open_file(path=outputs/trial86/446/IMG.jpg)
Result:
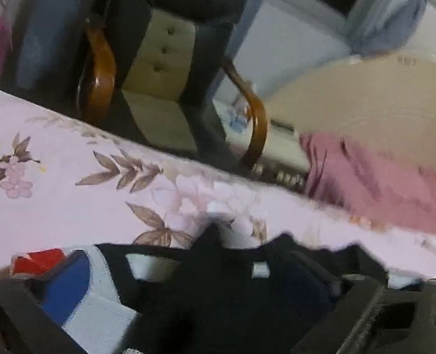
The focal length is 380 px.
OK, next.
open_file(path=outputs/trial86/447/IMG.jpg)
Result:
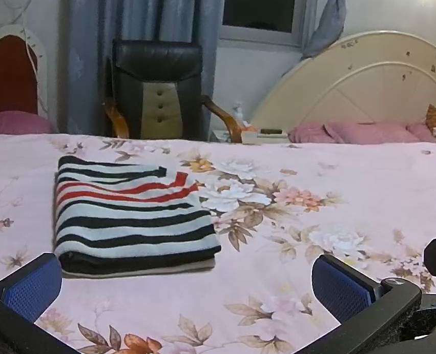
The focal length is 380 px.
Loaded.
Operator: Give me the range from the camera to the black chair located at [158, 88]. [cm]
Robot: 176.3 cm
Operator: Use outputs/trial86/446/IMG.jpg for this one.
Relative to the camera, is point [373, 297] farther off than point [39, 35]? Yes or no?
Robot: no
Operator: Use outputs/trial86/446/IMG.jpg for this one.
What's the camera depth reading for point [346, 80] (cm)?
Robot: 165.5 cm
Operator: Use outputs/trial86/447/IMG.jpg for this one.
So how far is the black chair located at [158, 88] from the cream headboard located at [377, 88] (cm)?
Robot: 141.8 cm
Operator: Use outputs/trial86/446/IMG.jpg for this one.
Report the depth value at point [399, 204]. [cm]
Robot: 164.5 cm
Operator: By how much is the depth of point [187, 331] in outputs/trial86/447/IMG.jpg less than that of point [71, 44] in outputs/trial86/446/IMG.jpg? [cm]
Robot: 83.7 cm
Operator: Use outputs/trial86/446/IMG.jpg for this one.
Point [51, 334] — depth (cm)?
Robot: 6.9 cm
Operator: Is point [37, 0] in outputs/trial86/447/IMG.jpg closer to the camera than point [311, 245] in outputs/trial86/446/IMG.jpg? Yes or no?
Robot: no
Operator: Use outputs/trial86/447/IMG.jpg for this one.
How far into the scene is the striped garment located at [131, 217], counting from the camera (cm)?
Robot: 52.3 cm
